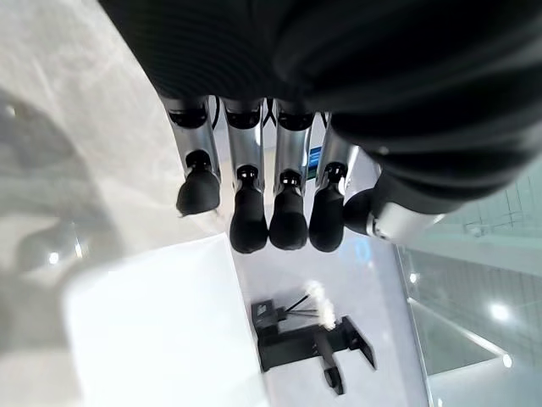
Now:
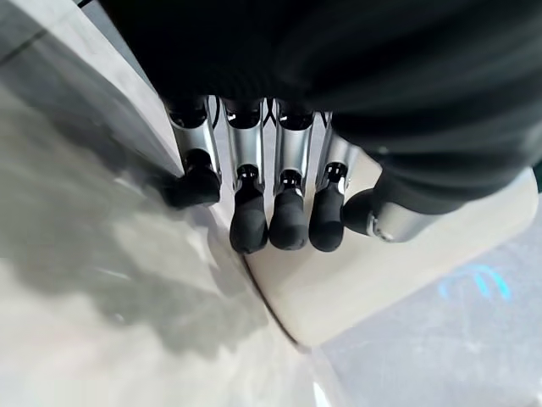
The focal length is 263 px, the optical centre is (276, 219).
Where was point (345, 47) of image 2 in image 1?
on the gripper
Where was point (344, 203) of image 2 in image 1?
on the gripper
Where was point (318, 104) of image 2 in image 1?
on the gripper
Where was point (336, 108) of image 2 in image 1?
on the gripper
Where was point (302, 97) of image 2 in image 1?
on the gripper
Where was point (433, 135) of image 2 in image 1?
on the gripper
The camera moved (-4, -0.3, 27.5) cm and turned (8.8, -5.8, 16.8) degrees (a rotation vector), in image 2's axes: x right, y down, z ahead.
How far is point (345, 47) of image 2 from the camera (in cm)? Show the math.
In image 1: it moves with the camera, so can't triangulate
Depth ≈ 5.1 cm
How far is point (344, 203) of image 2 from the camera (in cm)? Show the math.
In image 1: it moves with the camera, so can't triangulate
Depth ≈ 13.1 cm
